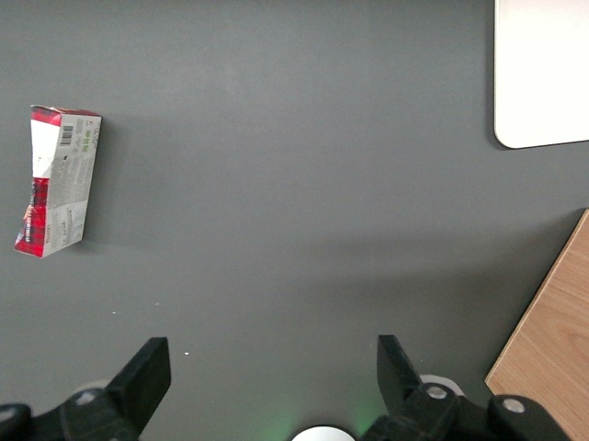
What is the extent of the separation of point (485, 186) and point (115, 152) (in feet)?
1.97

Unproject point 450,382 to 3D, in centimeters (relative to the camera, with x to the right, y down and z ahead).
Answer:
(27.8, 28.5, 64.2)

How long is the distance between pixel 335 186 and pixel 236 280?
0.23 metres

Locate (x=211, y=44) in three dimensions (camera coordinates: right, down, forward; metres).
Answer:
(-0.129, -0.273, 0.535)

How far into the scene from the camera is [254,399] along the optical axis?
0.67 metres

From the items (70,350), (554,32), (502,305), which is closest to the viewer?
(554,32)

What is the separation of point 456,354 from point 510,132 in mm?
388

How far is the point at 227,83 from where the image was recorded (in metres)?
0.55

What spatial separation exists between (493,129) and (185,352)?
645 millimetres

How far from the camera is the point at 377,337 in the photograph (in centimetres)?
63.3

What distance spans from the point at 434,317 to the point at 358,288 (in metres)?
0.15

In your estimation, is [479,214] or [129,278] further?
[129,278]

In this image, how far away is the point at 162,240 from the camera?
1.986ft

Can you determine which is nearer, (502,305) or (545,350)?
(545,350)

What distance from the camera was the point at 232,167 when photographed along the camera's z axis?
57.5 centimetres

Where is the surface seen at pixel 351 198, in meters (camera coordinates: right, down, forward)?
(0.088, -0.043, 0.580)

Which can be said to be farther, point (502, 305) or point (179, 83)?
point (502, 305)

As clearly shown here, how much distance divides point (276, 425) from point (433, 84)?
2.174ft

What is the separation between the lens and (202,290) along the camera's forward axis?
0.62m

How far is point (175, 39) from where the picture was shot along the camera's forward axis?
0.53 metres

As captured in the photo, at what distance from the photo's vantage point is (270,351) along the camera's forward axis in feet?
2.12

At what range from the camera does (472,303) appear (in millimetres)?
615

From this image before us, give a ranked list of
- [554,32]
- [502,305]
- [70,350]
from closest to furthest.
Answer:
[554,32]
[502,305]
[70,350]
